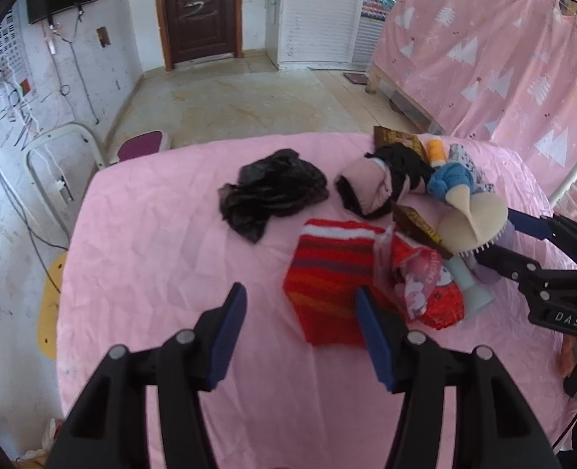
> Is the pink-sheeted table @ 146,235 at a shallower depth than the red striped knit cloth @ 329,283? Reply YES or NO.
NO
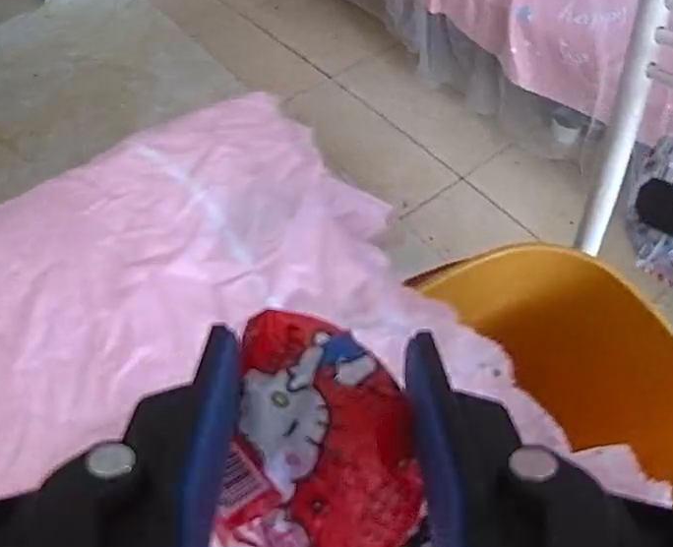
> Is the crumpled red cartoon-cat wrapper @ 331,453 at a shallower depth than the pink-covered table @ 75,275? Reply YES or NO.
YES
